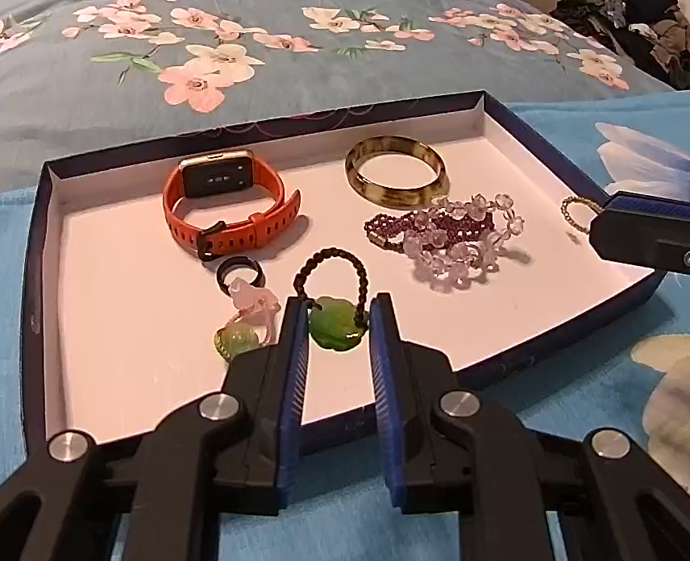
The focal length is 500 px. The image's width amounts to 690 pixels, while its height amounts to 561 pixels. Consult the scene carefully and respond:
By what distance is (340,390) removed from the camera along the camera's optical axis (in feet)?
0.67

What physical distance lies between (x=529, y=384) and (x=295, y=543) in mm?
119

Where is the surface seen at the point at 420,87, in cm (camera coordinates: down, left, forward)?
(-21.9, -8.8, 53.4)

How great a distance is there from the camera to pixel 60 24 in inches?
21.12

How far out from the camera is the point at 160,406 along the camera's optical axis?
0.622 ft

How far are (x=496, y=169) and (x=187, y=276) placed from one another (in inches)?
8.21

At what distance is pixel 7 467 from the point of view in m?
0.16

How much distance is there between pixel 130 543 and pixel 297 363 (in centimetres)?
5.3

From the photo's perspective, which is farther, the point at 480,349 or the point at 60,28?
the point at 60,28

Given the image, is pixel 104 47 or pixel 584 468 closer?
pixel 584 468

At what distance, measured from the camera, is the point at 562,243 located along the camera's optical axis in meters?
0.27

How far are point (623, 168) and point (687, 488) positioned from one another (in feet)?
0.81

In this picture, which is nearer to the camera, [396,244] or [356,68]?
[396,244]

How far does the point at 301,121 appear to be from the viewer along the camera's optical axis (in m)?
0.29

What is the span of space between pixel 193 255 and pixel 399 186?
12.8 cm

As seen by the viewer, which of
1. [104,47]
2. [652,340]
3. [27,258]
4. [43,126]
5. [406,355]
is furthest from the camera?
[104,47]

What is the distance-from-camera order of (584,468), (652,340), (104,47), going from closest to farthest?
(584,468) < (652,340) < (104,47)

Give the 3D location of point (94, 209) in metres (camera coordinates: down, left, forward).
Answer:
(-0.037, 0.146, 0.261)

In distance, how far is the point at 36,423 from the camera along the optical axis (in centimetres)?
15.0

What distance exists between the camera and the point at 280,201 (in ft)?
0.82

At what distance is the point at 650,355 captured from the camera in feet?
0.72

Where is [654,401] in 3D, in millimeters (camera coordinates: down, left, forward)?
(65, -146, 200)

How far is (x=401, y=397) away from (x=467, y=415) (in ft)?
0.04
